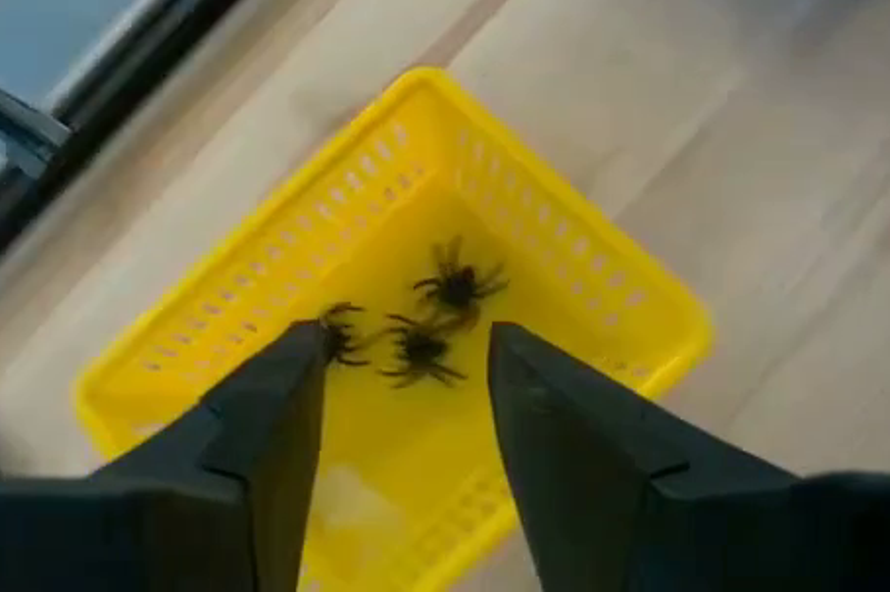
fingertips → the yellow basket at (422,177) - 13.2 cm
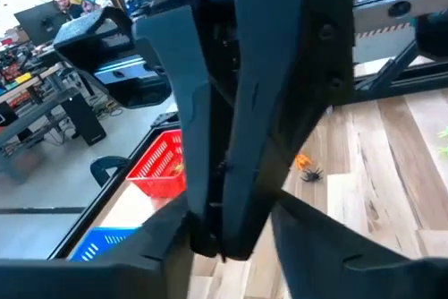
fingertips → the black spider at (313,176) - 35.1 cm
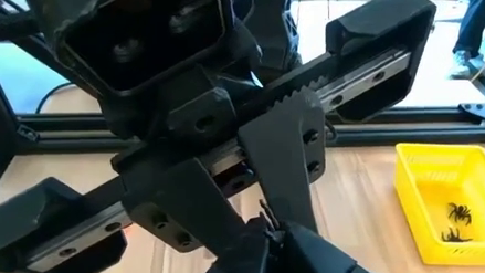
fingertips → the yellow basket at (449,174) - 44.2 cm
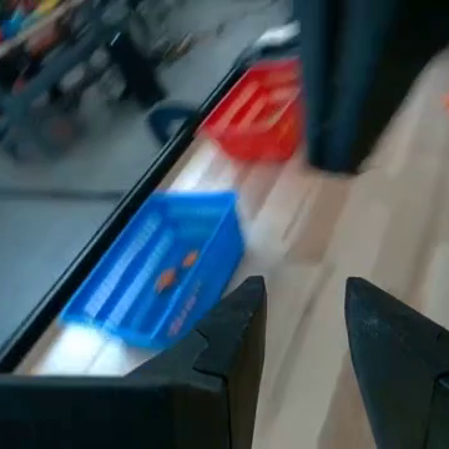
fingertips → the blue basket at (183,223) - 32.9 cm
